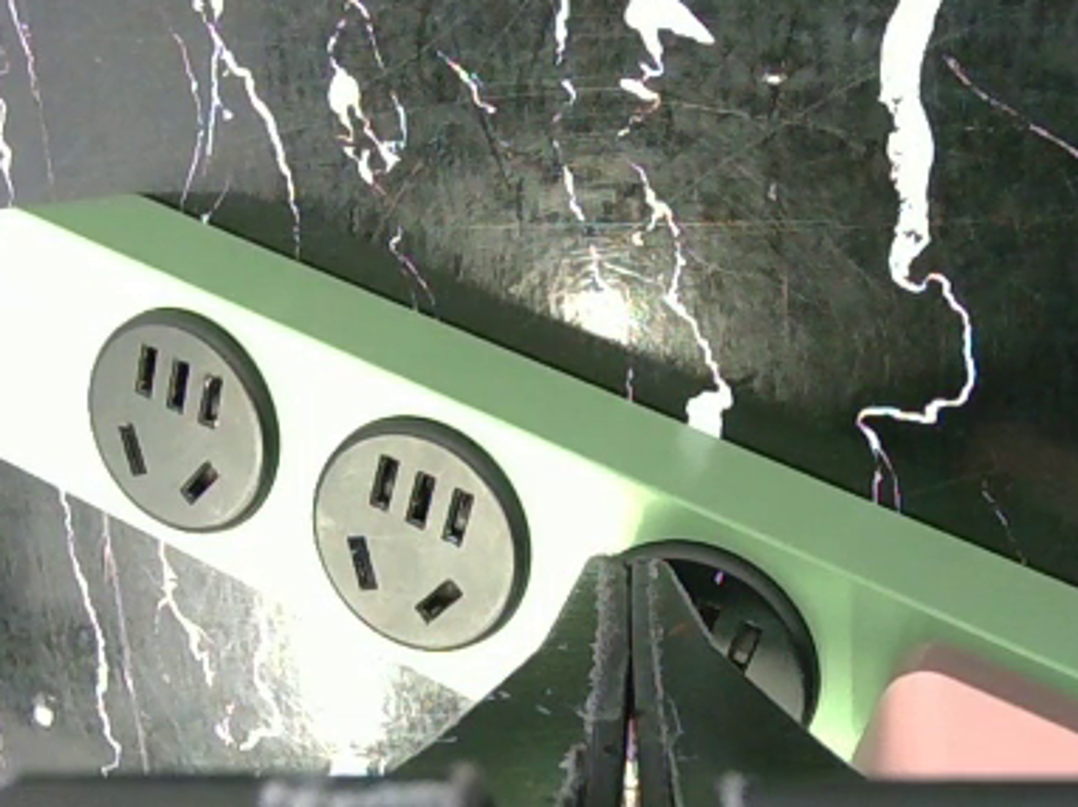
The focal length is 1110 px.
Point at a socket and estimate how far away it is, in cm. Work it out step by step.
Pixel: (182, 407)
Opposite edges: (133, 322), (234, 524)
Span in pixels = √((234 - 133)² + (524 - 322)²) = 226 px
Actual span ≈ 3.5 cm
Distance = focal length · actual span / span in pixels = 1110 · 3.5 / 226 = 17.2 cm
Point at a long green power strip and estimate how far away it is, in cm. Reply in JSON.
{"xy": [608, 472], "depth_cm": 15.3}
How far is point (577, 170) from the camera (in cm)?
17.4
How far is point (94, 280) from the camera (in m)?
0.175
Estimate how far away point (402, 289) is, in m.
0.190
